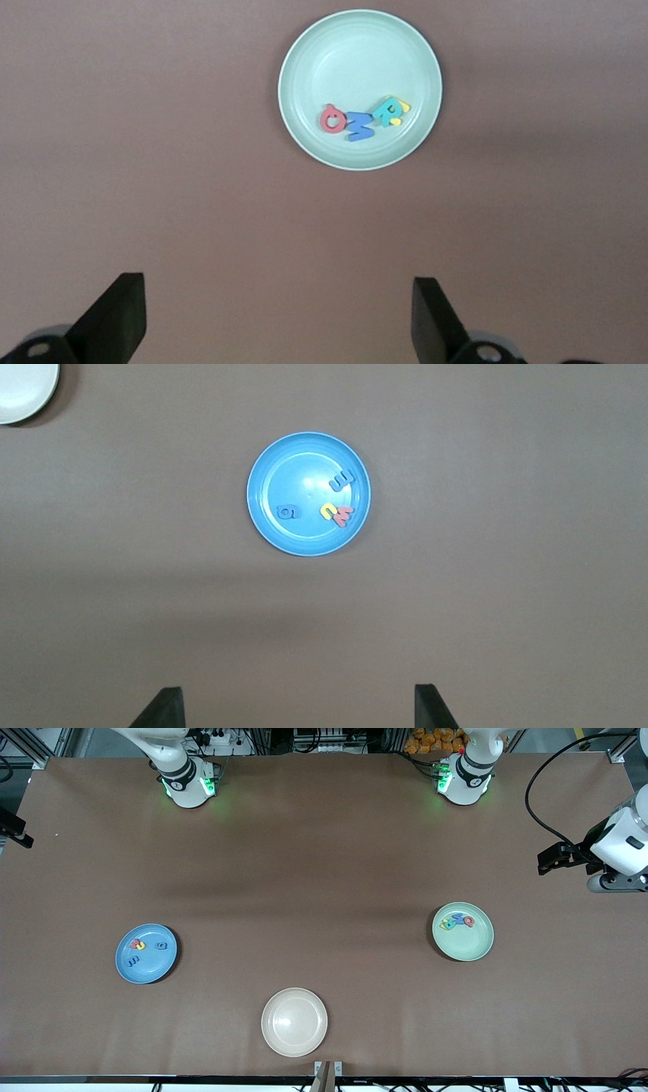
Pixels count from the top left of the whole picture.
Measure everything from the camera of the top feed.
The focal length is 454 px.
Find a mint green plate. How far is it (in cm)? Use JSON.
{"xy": [360, 89], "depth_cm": 57.6}
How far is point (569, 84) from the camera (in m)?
0.56
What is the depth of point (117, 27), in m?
0.58
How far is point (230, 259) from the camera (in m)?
0.64
